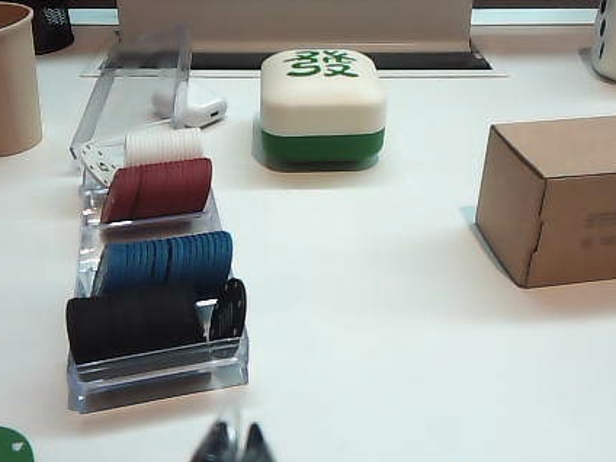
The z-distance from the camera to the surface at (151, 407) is 29 centimeters.
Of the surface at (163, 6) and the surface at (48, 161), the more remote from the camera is the surface at (163, 6).
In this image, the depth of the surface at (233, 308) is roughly 29 centimeters.
